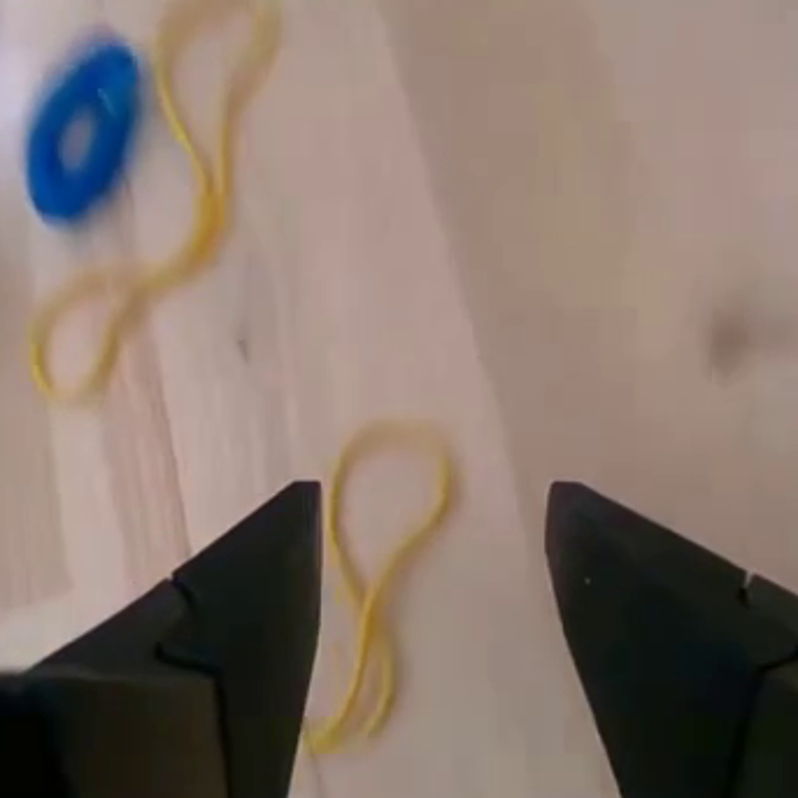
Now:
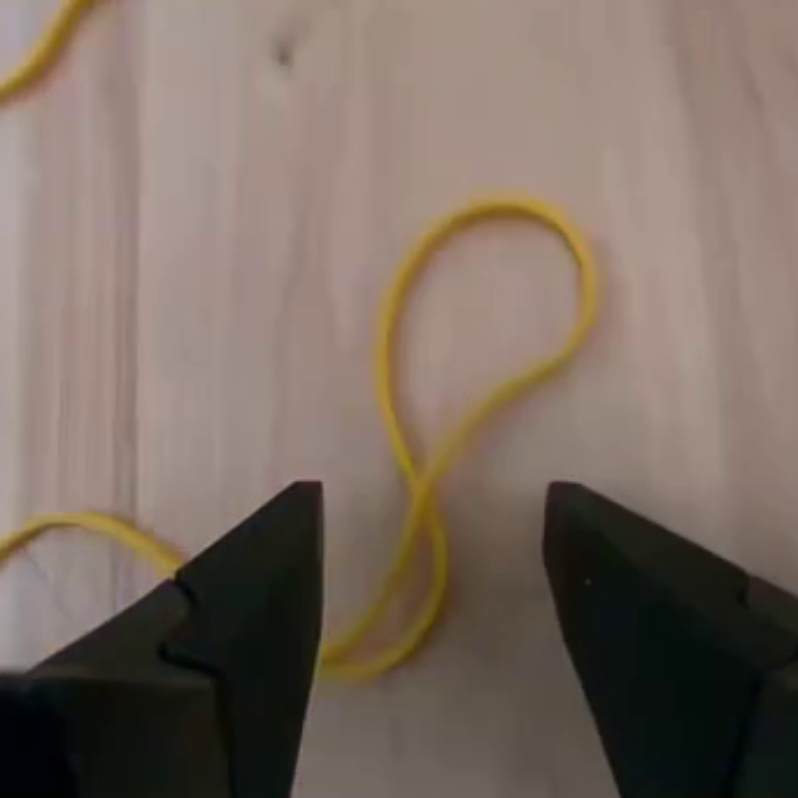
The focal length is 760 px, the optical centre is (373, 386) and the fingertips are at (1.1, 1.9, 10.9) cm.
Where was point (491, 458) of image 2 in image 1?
[406, 588]
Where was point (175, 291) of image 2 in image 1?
[206, 513]
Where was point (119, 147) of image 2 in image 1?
[157, 422]
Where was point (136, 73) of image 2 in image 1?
[158, 371]
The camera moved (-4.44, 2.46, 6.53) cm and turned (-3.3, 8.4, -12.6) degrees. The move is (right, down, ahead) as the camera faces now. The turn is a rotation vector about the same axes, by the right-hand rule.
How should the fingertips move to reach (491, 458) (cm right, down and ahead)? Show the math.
In image 1: (406, 588)
Lens distortion: small
Without the rotation = (406, 588) rotated by (3.3, -8.4, 12.6) degrees = (255, 534)
Parallax in x = 255 − 491 = -236 px
Pixels from centre = 255 − 373 = -118 px
Depth = (focal length × move right − pixels from centre × move ahead) ÷ parallax = (760 × (-4.44) − (-118) × 6.53) ÷ (-236) = (-3374.4 − (-770.54)) ÷ (-236) = -2603.86 ÷ (-236) = 11.0 cm
Right of the camera = (x − centre x) × depth ÷ focal length = (491 − 373) × 11.0 ÷ 760 = 1.7 cm
Down from the camera = (y − centre y) × depth ÷ focal length = (458 − 386) × 11.0 ÷ 760 = 1.0 cm
Offset = (right, down, depth) − fingertips = (1.7, 1.0, 11.0) − (1.1, 1.9, 10.9) = (0.6, -0.9, 0.1) cm
Between the fingers? yes
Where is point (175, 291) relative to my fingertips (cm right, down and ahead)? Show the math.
In image 1: (206, 513)
Lens distortion: small
Without the rotation = (206, 513) rotated by (3.3, -8.4, 12.6) degrees = (67, 420)
Parallax in y = 420 − 291 = 129 px
Pixels from centre = 420 − 386 = 34 px
Depth = (focal length × move down − pixels from centre × move ahead) ÷ parallax = (760 × 2.46 − 34 × 6.53) ÷ 129 = (1869.6 − 222.02) ÷ 129 = 1647.58 ÷ 129 = 12.8 cm
Right of the camera = (x − centre x) × depth ÷ focal length = (175 − 373) × 12.8 ÷ 760 = -3.3 cm
Down from the camera = (y − centre y) × depth ÷ focal length = (291 − 386) × 12.8 ÷ 760 = -1.6 cm
Offset = (right, down, depth) − fingertips = (-3.3, -1.6, 12.8) − (1.1, 1.9, 10.9) = (-4.4, -3.5, 1.9) cm
Between the fingers? no
